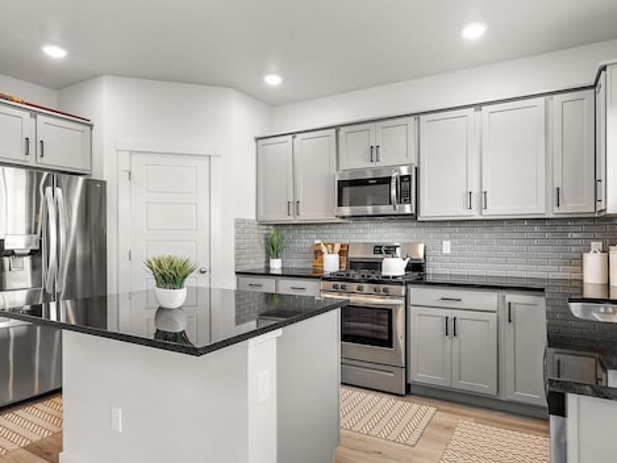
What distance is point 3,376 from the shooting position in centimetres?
324

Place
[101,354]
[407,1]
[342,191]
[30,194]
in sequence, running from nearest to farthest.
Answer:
[101,354] < [407,1] < [30,194] < [342,191]

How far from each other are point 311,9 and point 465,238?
2.31 meters

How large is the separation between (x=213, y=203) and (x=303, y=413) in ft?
9.17

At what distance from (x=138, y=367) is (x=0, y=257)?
193cm

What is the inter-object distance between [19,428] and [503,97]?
440 cm

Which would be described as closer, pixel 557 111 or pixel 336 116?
pixel 557 111

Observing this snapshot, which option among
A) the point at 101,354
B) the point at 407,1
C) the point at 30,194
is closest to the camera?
the point at 101,354

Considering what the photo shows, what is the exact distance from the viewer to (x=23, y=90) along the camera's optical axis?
13.9 ft

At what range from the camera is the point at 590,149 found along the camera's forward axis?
3.00 metres

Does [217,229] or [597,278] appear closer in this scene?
[597,278]

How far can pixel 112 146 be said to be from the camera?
13.4 feet

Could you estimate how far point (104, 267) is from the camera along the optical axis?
12.8ft

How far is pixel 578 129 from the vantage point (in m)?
3.05

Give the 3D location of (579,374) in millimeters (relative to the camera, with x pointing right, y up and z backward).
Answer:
(683, -359, -1032)

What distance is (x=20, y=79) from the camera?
13.8 ft

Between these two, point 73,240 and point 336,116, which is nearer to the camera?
point 73,240

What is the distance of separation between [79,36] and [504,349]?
3.94 meters

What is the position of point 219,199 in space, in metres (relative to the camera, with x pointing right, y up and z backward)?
(-0.90, 0.33, -4.40)

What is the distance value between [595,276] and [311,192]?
8.50 ft

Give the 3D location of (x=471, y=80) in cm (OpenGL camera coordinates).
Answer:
(147, 135, -377)

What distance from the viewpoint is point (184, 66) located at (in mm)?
3891

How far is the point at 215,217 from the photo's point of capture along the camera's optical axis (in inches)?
173
